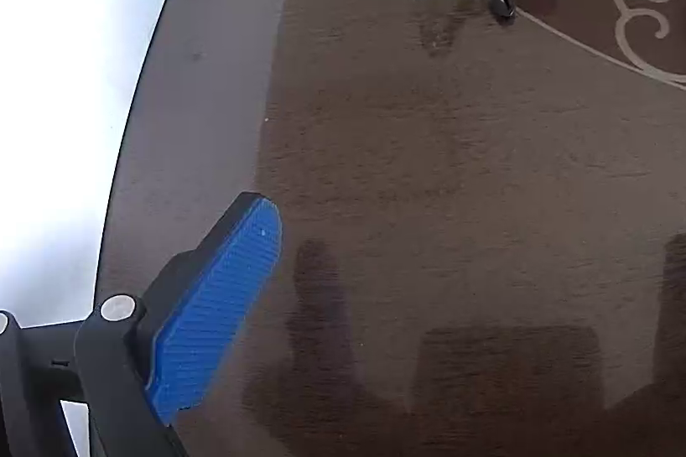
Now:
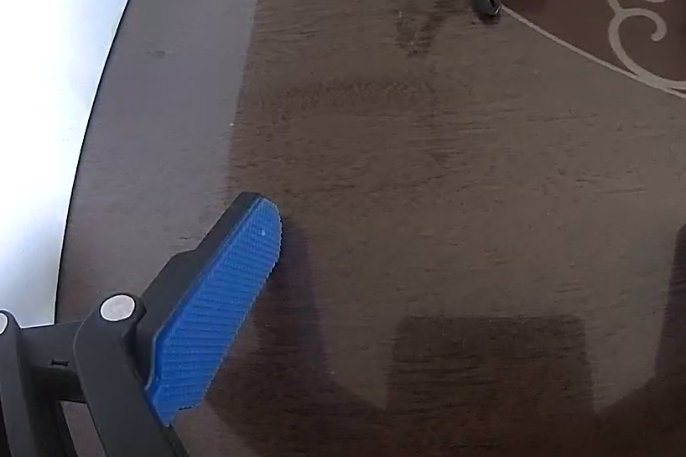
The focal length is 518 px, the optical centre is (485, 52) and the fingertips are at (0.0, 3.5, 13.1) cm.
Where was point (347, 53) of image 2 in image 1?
[374, 53]
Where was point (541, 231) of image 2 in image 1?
[553, 214]
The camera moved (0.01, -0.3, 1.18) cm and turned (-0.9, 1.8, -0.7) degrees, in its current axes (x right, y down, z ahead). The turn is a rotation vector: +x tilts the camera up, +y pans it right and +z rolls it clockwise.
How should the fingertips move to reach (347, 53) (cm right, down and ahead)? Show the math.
Match in image 1: (374, 53)
Lens distortion: too large to triangulate
Depth by eye ≈ 14.2 cm
Right of the camera = (x − centre x) × depth / focal length = (347 − 485) × 14.2 / 518 = -3.8 cm
Down from the camera = (y − centre y) × depth / focal length = (53 − 52) × 14.2 / 518 = 0.0 cm
Offset = (right, down, depth) − fingertips = (-3.8, 0.0, 14.2) − (0.0, 3.5, 13.1) = (-3.8, -3.5, 1.1) cm
If I closed now, would that point be between the fingertips? no
